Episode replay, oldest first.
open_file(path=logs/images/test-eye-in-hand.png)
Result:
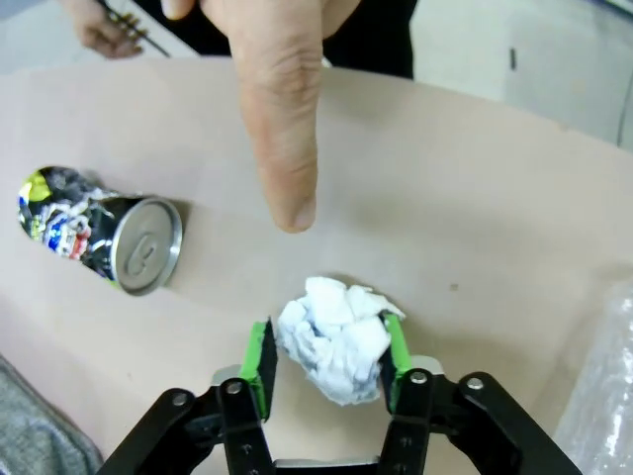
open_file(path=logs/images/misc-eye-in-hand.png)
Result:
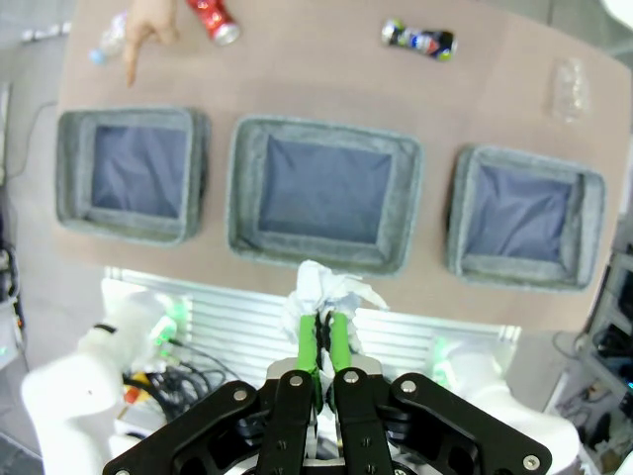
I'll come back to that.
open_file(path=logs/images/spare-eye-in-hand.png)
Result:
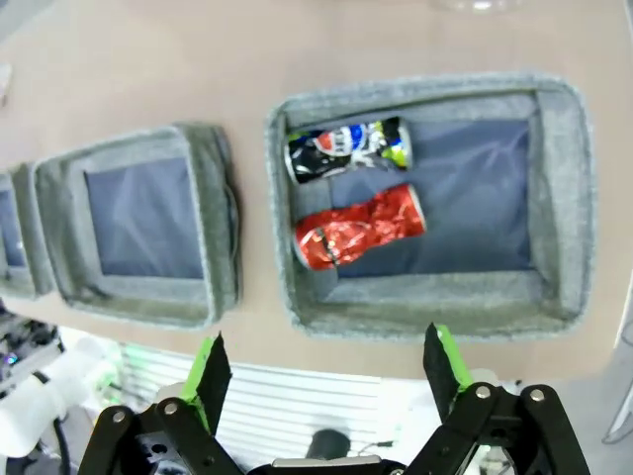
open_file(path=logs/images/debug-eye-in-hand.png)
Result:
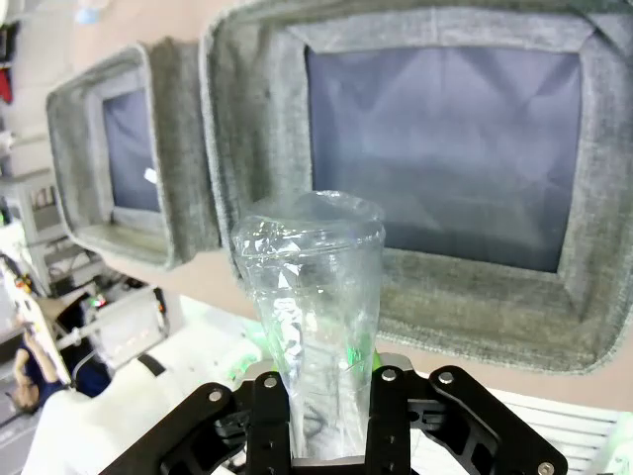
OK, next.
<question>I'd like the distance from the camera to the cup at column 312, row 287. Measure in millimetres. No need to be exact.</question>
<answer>98 millimeters.</answer>
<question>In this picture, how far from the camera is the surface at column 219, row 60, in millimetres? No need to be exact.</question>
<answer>231 millimeters.</answer>
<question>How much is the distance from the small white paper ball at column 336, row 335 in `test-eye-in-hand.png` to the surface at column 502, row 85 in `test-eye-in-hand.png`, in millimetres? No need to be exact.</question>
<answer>1220 millimeters.</answer>
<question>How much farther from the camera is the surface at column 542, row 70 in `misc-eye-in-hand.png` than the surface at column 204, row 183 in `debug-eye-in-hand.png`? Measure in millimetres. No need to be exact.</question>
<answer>190 millimeters.</answer>
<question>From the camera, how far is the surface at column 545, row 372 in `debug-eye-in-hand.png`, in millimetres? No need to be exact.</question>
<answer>177 millimeters.</answer>
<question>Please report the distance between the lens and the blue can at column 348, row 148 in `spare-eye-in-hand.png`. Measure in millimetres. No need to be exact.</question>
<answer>317 millimeters.</answer>
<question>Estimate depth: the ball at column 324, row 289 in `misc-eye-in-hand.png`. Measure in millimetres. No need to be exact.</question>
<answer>147 millimeters.</answer>
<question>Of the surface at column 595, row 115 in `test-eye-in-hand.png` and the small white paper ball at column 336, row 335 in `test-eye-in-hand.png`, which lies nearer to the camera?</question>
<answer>The small white paper ball at column 336, row 335 in `test-eye-in-hand.png`.</answer>
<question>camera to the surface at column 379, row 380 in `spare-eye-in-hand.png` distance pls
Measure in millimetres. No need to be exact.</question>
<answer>585 millimeters.</answer>
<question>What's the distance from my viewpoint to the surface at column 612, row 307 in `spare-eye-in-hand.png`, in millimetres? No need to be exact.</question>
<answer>324 millimeters.</answer>
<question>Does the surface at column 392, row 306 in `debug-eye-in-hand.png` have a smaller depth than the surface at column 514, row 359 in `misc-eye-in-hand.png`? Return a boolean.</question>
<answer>True</answer>
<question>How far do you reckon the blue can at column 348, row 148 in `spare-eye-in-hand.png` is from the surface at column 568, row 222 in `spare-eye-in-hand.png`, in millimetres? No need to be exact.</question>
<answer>208 millimeters.</answer>
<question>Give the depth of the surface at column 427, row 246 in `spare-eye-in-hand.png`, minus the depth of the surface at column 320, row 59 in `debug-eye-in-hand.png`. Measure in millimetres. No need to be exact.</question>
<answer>106 millimeters.</answer>
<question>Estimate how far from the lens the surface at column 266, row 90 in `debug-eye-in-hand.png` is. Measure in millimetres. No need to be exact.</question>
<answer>279 millimeters.</answer>
